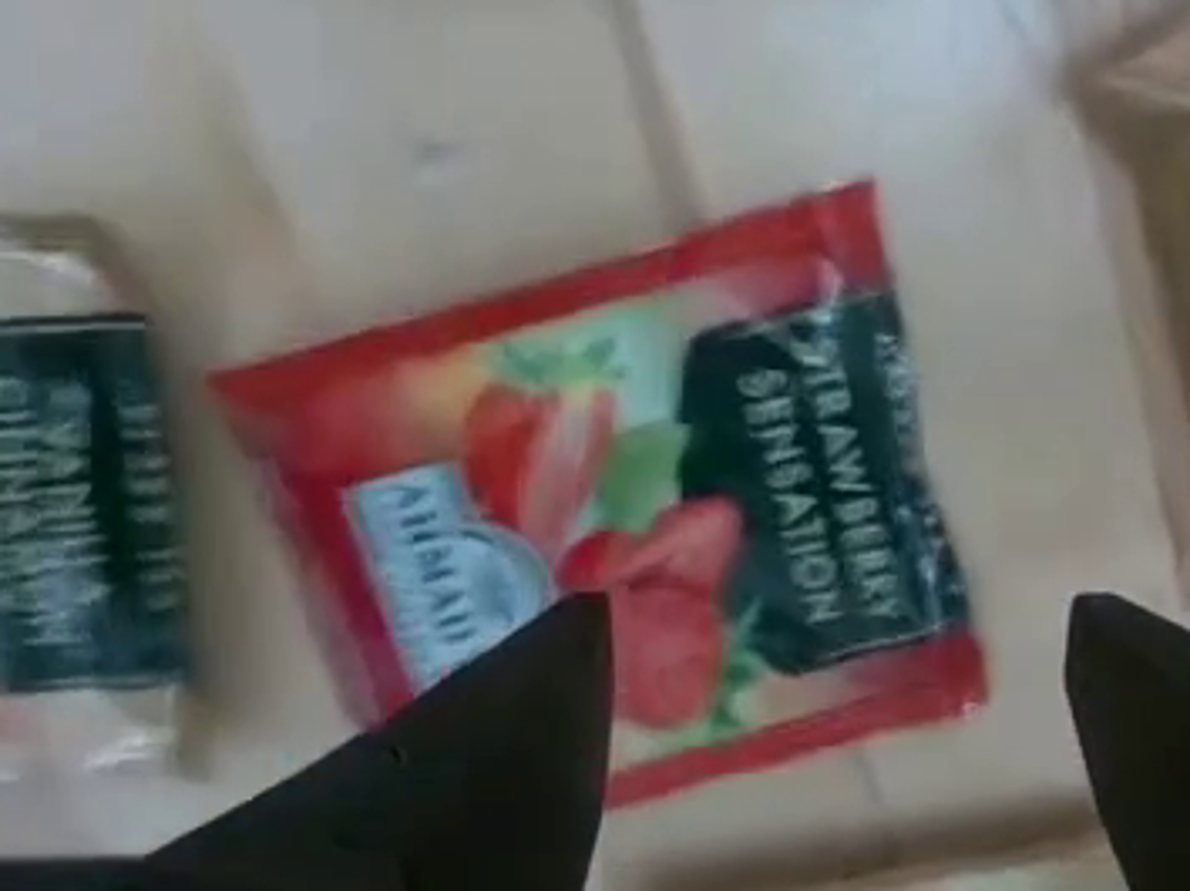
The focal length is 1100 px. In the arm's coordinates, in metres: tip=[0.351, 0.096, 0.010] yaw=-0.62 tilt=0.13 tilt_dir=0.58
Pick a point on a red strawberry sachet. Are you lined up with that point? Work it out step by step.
Red strawberry sachet: at (626, 432)
Spot straight below the gripper: (820, 557)
Gap right in the image ≈ -0.022 m
Gap up in the image ≈ 0.015 m
Image right, in the arm's axes = (cos(yaw), sin(yaw)) = (cos(-0.62), sin(-0.62)) = (0.814, -0.581)
Image up, in the arm's axes = (-sin(yaw), cos(yaw)) = (0.581, 0.814)
Move = gap right × image right + gap up × image up = -0.022 × (0.814, -0.581) + 0.015 × (0.581, 0.814) = (-0.009, 0.025) m
Goal = tip + move = (0.351, 0.096) + (-0.009, 0.025) = (0.342, 0.121) m
Length of the move = √((-0.009)² + 0.025²) = 0.027 m
Lined up (within 0.02 m)? 0.027 ≥ 0.02, so no
